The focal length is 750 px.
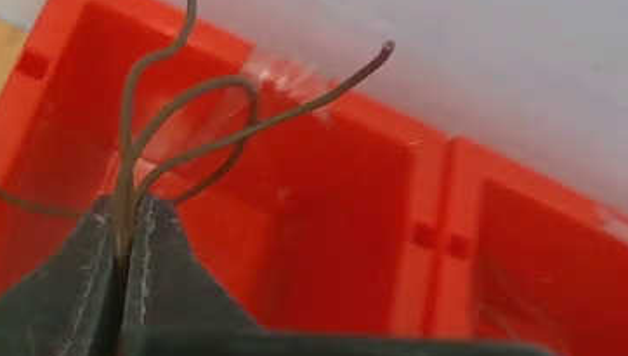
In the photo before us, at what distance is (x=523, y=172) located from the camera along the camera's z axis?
9.20 inches

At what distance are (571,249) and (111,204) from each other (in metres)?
0.165

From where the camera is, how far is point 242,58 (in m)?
0.203

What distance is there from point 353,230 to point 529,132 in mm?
63

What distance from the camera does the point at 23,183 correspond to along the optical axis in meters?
0.236

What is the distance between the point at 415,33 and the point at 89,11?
3.62 inches

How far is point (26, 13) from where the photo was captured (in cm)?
24.7

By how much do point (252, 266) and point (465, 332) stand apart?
0.276 ft

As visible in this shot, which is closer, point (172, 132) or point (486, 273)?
point (172, 132)

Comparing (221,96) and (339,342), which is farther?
(221,96)

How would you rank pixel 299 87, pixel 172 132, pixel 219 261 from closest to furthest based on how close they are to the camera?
pixel 299 87 < pixel 172 132 < pixel 219 261

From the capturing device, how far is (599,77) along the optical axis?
0.220 meters

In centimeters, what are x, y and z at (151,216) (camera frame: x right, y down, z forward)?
(-2.7, 0.6, 12.4)

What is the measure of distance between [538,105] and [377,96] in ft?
0.151

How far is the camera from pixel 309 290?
0.244 metres

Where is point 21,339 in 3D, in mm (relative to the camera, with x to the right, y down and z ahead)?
(-30, 17, 74)

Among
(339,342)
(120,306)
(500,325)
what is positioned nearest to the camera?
(339,342)

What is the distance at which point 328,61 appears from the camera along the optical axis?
0.237 meters

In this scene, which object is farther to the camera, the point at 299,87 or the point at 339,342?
the point at 299,87

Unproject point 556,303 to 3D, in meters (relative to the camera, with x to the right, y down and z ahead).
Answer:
(0.081, 0.043, 0.285)

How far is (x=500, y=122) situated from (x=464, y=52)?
0.033m

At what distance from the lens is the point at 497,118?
245 mm

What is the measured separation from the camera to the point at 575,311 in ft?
0.939
